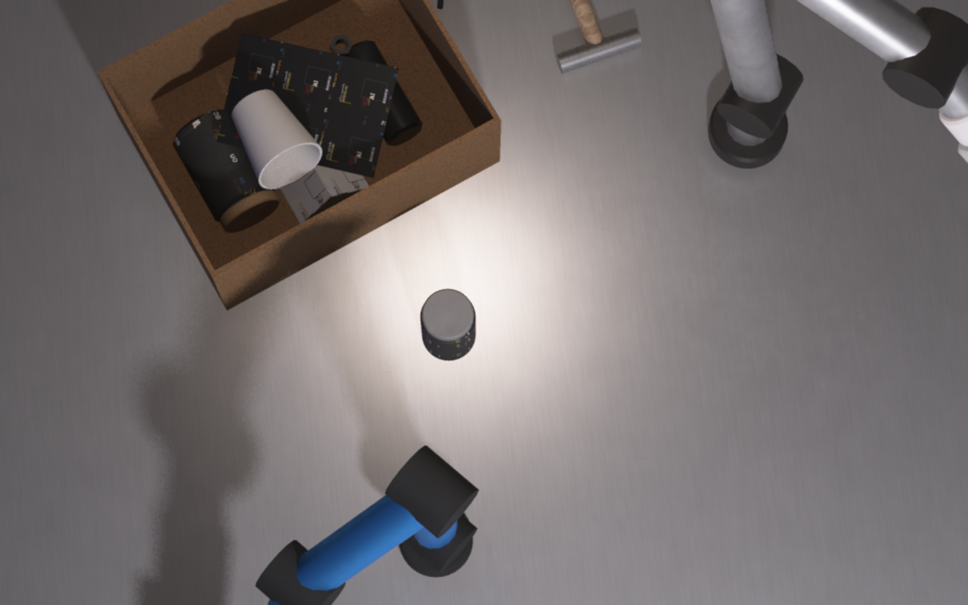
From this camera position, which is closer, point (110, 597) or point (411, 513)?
point (411, 513)

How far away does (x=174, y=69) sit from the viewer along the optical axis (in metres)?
3.050

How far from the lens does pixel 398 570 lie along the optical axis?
2965mm

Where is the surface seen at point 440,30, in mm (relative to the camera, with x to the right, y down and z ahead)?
(-54, -336, 2959)

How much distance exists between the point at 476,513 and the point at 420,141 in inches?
19.26

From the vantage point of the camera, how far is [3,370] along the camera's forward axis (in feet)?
9.920

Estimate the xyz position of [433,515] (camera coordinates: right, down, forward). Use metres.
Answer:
(-0.054, 0.230, 2.585)

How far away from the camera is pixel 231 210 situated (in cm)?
299.1

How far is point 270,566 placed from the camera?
270.4cm

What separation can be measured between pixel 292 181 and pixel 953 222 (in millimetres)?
848

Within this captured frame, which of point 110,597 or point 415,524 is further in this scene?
point 110,597

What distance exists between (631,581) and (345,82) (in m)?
0.710

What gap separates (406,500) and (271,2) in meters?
0.751

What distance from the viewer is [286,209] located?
307.2 cm

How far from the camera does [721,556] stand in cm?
297.0

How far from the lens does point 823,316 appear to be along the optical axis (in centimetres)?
304.3
